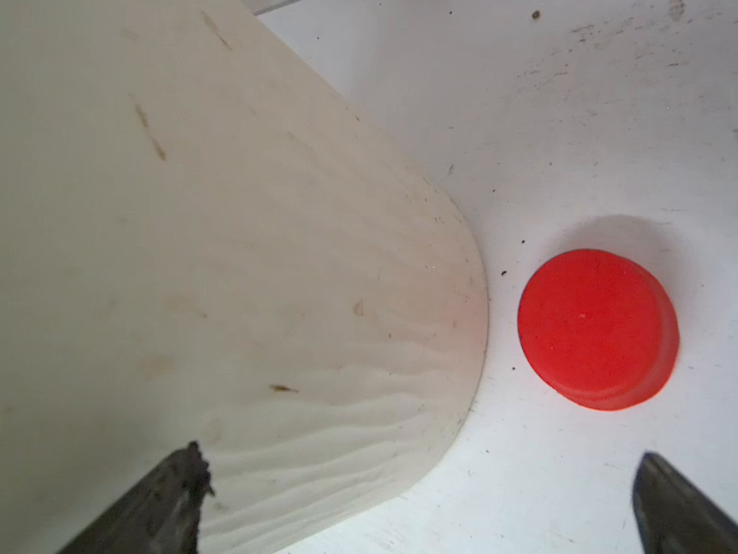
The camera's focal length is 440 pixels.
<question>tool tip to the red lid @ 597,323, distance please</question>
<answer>131 millimetres</answer>
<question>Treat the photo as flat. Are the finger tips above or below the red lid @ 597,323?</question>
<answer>below</answer>
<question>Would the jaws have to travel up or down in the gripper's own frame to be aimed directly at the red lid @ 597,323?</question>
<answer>down</answer>
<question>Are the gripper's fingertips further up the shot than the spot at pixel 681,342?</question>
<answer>no</answer>
